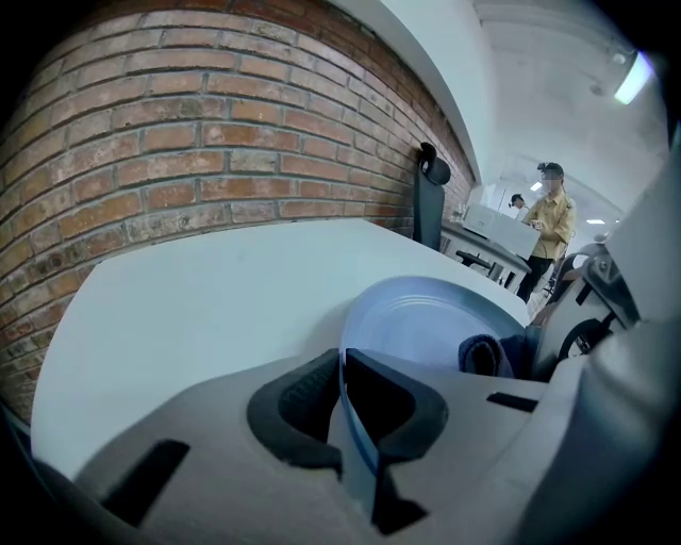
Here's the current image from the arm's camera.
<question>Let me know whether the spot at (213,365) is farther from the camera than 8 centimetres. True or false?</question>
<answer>True</answer>
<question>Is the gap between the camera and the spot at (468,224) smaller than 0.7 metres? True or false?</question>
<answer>False</answer>
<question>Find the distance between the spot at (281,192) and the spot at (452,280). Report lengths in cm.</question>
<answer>46.3 centimetres</answer>
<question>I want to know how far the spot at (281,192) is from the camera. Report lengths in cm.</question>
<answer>38.5 centimetres</answer>
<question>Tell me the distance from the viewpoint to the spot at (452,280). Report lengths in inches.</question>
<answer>11.9 inches</answer>
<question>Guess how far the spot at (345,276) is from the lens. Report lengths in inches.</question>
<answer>10.0 inches</answer>
